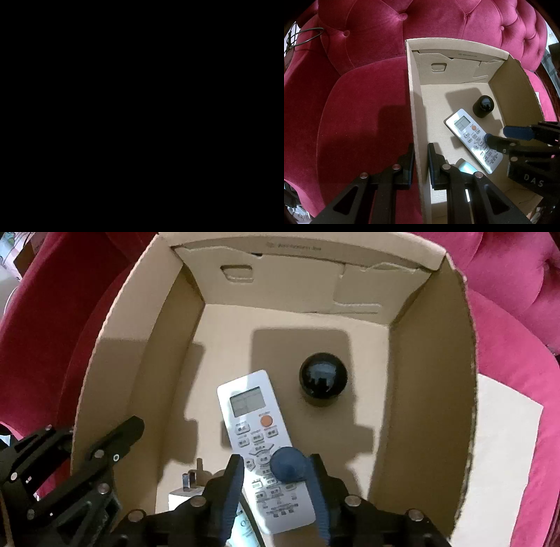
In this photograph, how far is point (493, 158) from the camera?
147 mm

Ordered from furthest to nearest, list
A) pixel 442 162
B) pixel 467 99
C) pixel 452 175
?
pixel 467 99 → pixel 442 162 → pixel 452 175

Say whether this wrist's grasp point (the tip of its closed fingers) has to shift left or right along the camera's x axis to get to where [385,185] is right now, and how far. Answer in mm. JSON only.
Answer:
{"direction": "left", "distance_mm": 22}

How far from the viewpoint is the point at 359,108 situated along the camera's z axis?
21.8 centimetres

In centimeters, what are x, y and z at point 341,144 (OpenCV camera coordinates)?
(-17.2, 5.7, 18.4)

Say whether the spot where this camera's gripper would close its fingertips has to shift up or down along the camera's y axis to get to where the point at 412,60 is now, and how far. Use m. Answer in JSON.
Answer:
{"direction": "up", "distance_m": 0.116}

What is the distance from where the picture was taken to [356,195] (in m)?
0.044

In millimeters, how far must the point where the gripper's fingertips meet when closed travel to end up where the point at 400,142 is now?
66

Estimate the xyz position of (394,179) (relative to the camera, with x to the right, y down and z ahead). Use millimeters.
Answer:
(-19, 45, 68)

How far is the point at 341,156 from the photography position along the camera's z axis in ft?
0.566

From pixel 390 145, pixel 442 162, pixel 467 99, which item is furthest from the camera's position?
pixel 467 99

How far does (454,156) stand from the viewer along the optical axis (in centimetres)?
17.5

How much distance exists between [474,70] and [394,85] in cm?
18.6

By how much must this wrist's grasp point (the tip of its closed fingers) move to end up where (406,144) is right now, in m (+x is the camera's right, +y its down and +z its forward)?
(-0.025, 0.011, 0.053)

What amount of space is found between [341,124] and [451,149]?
248 millimetres

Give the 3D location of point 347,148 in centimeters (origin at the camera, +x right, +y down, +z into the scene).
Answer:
(-15.4, 6.4, 18.0)

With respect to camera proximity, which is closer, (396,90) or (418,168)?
(418,168)

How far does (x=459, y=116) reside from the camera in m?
0.187

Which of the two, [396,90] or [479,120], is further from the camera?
[396,90]

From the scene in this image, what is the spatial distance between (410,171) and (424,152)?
1.03 inches

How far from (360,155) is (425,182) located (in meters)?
0.154

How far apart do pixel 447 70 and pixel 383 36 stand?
0.217m

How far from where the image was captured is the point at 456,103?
0.213m

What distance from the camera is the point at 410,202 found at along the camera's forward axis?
0.141 meters

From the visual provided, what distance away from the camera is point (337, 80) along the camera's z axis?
28.4 centimetres

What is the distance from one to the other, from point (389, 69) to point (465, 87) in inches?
8.24
